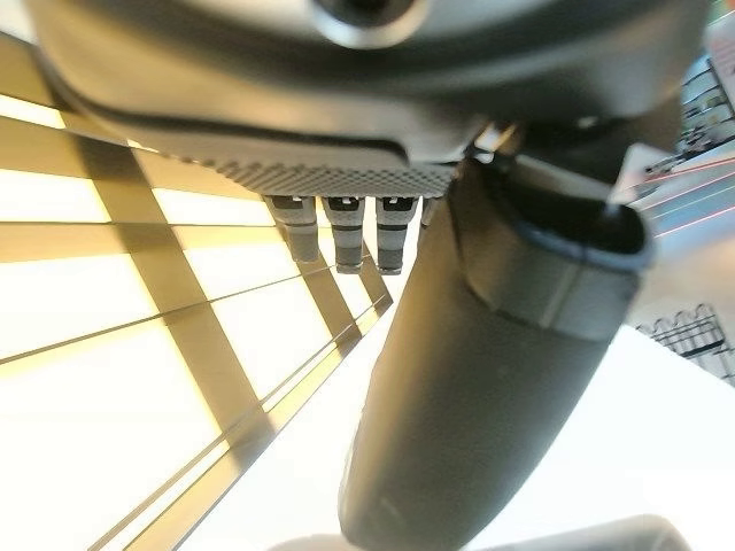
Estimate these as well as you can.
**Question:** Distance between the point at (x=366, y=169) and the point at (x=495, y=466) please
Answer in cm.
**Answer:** Around 6.5 cm

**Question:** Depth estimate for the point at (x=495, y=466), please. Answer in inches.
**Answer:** Around 2.7 in

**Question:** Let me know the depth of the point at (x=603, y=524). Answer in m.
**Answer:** Around 0.222 m

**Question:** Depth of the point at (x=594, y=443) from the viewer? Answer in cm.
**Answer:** Around 29.3 cm

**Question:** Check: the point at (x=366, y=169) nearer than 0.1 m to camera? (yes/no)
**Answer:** Yes

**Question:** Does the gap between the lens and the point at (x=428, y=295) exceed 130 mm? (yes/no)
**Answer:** No

